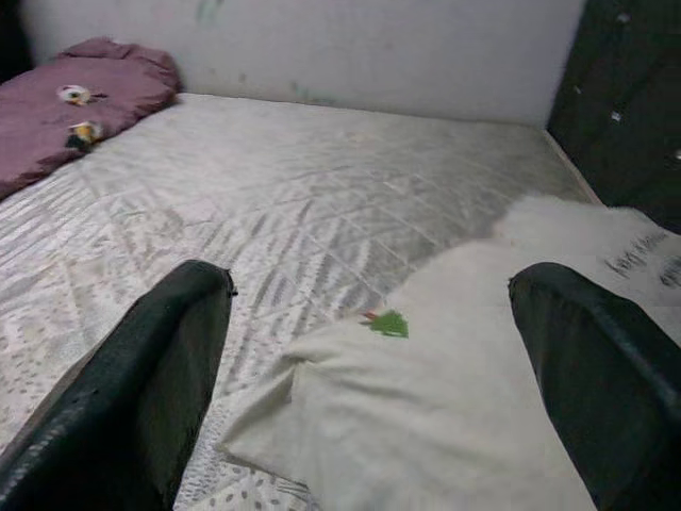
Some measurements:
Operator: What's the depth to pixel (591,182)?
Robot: Depth: 41.0 in.
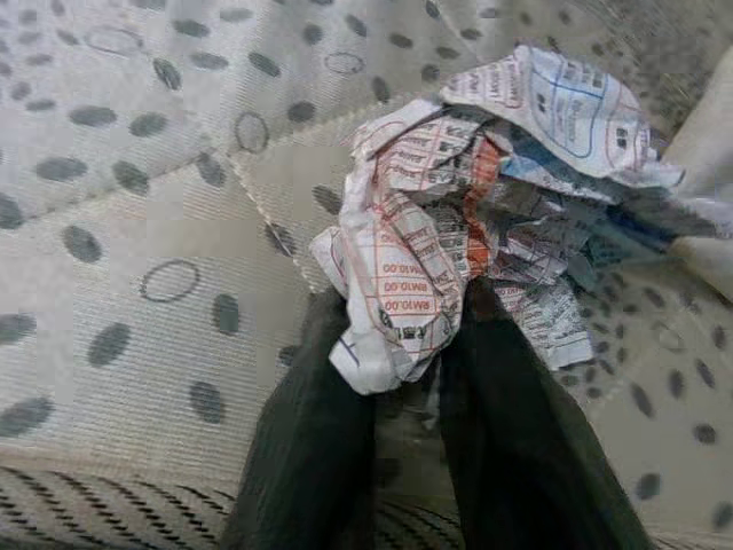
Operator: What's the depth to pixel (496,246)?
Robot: Depth: 3.9 in.
